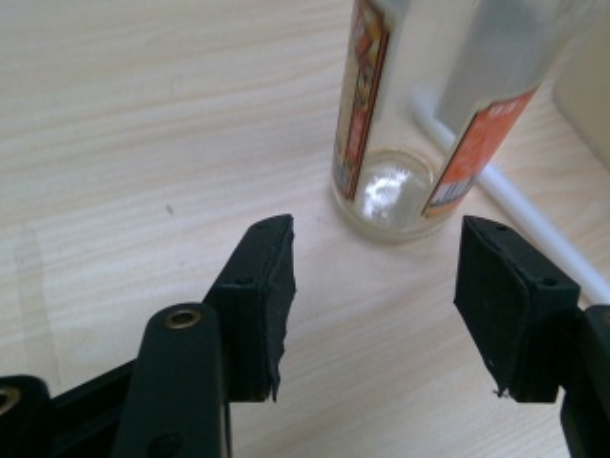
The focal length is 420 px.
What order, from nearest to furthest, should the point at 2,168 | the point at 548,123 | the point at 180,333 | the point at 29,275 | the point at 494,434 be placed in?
the point at 180,333 → the point at 494,434 → the point at 29,275 → the point at 2,168 → the point at 548,123

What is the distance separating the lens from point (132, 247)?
192 millimetres

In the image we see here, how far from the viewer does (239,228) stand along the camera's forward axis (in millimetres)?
197

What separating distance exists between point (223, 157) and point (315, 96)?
66 mm

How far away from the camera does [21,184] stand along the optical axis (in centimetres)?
20.7

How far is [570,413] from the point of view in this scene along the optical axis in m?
0.067

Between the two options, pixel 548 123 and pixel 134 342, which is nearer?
pixel 134 342

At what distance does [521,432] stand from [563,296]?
4.68 inches

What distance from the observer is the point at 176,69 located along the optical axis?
24.5cm

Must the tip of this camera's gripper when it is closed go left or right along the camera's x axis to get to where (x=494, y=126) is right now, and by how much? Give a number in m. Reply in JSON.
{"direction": "right", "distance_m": 0.040}

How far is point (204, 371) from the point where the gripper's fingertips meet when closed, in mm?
64

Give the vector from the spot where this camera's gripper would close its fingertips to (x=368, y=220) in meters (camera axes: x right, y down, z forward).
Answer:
(0.009, -0.011, 0.076)

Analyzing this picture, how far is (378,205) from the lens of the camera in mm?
179

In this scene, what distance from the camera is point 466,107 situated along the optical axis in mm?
123

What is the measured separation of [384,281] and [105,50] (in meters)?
0.209

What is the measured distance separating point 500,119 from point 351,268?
0.303 feet

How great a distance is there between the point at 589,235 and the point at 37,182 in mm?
274

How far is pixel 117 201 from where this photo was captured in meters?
0.203

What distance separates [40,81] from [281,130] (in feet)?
0.441

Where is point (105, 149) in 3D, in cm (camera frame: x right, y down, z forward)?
(-9.9, -4.0, 21.7)

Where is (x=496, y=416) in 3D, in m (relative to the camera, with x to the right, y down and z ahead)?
(0.077, 0.076, 0.159)

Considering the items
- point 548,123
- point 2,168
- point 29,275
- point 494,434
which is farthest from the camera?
point 548,123

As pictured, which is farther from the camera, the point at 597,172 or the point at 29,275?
the point at 597,172

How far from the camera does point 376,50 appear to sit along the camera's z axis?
118mm

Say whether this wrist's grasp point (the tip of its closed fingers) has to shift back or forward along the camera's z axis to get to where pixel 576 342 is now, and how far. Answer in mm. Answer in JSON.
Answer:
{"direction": "back", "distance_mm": 45}

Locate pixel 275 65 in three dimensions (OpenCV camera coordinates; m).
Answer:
(-0.017, -0.097, 0.249)

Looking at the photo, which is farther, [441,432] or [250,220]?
[250,220]
